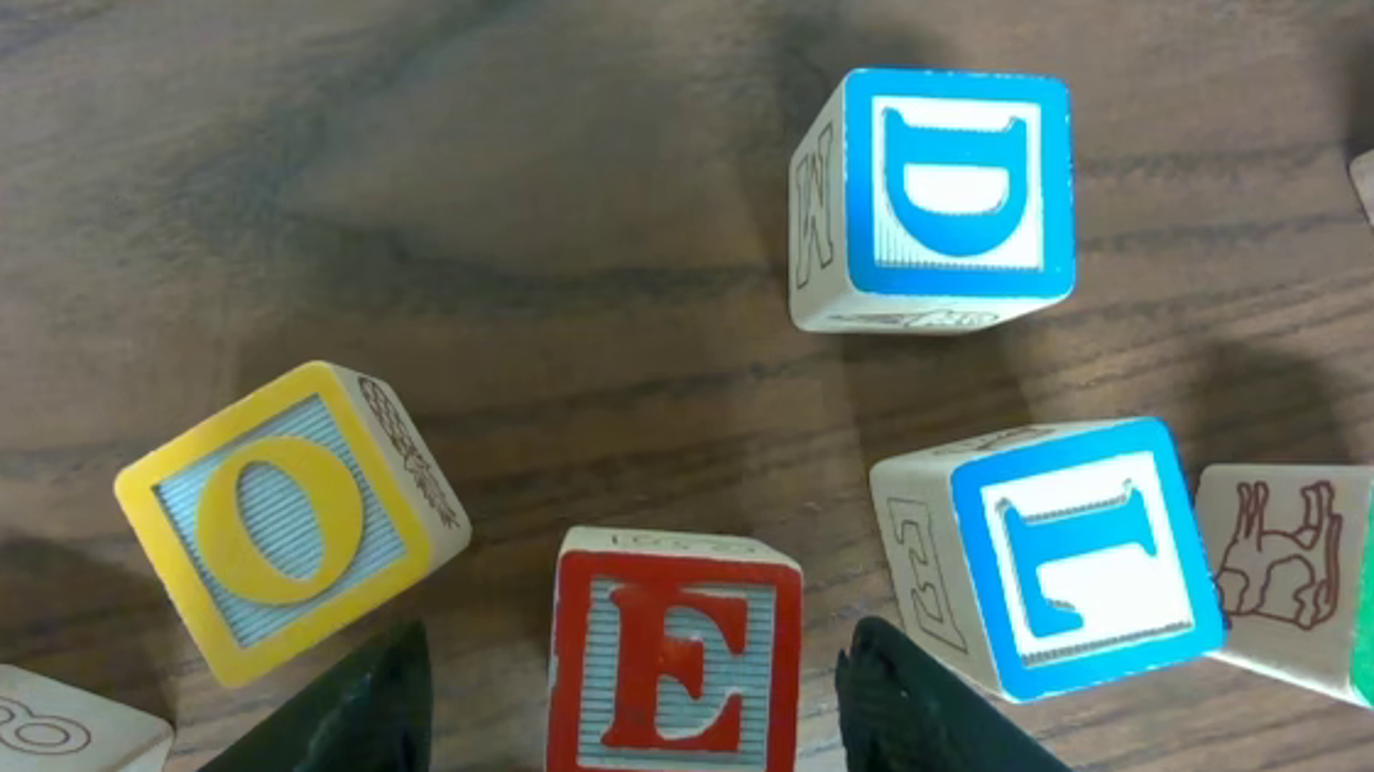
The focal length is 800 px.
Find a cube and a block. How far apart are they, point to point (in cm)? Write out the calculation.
Cube: pixel (677, 601), depth ≈ 9.3 cm
Block: pixel (295, 515), depth ≈ 9.4 cm
Gap in the image plane ≈ 4.6 cm
Depth gap = 9.4 - 9.3 = 0.1 cm
Distance = sqrt(gap in the image plane^2 + depth gap^2) = sqrt(4.6^2 + 0.1^2) = 4.6 cm
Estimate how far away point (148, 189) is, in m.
0.127
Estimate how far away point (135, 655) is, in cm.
12.0
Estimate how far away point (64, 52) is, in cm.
12.8
